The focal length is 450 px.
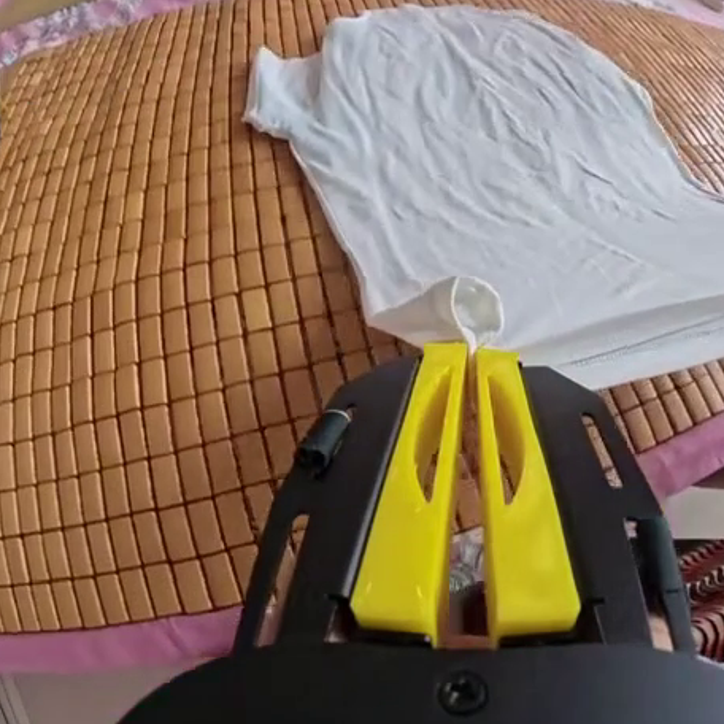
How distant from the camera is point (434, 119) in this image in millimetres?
436

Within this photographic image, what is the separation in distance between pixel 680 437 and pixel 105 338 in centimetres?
51.6

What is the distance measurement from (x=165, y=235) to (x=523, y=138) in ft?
1.247

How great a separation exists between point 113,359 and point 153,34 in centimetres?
52.7

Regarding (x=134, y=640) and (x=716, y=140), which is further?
(x=716, y=140)

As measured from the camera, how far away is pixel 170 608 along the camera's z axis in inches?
11.67

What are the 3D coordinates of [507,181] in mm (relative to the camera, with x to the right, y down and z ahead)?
(140, -183, 410)

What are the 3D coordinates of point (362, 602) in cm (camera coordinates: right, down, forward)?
(-0.1, 3.7, 6.5)

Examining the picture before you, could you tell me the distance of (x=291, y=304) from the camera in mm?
373

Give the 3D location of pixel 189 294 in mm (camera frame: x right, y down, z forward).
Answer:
(-150, -56, 378)

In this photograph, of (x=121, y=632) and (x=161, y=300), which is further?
(x=161, y=300)

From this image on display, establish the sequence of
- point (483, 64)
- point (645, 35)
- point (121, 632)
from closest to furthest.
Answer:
point (121, 632) < point (483, 64) < point (645, 35)

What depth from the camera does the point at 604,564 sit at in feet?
0.199

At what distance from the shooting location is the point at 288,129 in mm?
439

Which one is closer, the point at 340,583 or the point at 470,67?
the point at 340,583

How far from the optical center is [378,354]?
355mm

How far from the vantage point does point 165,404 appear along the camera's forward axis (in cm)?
34.8

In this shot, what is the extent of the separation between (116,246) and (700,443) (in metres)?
0.587

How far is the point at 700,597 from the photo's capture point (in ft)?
1.032

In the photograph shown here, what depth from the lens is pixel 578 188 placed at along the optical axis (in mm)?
408

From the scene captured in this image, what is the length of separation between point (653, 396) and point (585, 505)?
0.349 m

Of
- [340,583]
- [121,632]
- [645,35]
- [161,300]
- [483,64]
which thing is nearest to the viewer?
[340,583]

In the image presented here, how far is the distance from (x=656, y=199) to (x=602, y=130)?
0.113 meters
